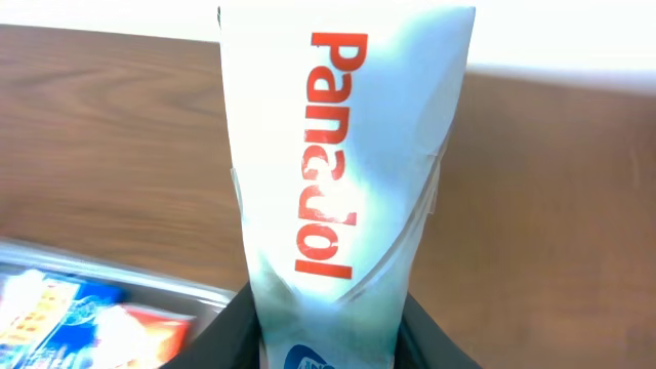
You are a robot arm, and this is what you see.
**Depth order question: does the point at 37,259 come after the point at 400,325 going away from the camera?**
yep

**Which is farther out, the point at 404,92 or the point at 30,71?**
Of the two, the point at 404,92 and the point at 30,71, the farther is the point at 30,71.

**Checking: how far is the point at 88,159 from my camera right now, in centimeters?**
In camera coordinates, the point at 88,159 has a depth of 39.3 cm.

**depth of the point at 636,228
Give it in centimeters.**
Relative to the camera, the point at 636,228 sits at a depth of 38.8 cm.

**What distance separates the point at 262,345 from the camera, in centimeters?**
The point at 262,345 sits 8.1 cm from the camera.

